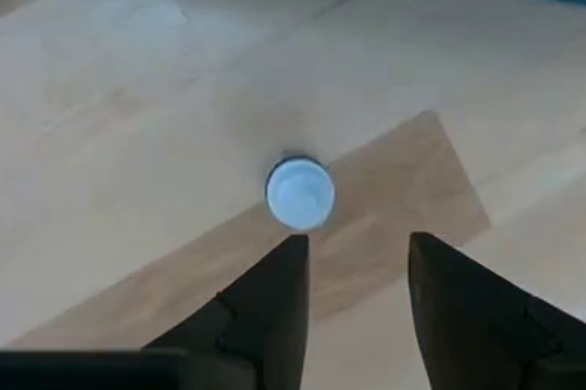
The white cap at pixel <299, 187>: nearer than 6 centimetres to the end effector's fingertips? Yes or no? yes
